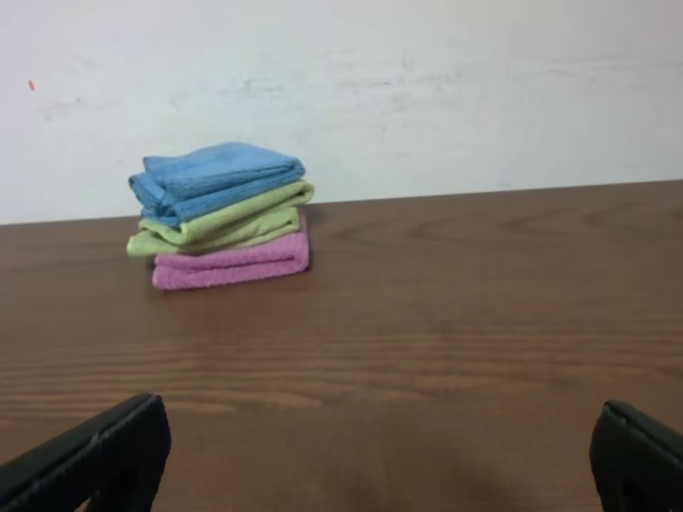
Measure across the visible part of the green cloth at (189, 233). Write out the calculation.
Actual span: about 17.8 cm
Opposite edges: (127, 249), (295, 208)
Span in pixels = sqrt((295 - 127)^2 + (249 - 208)^2) = 173 px
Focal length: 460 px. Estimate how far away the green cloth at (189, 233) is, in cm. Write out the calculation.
Depth = focal length * actual span / span in pixels = 460 * 17.8 / 173 = 47.3 cm
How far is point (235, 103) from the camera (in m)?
0.611
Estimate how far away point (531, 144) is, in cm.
62.9
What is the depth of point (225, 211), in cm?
45.1
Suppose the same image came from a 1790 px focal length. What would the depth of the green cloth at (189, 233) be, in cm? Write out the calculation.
Depth = focal length * actual span / span in pixels = 1790 * 17.8 / 173 = 184.2 cm
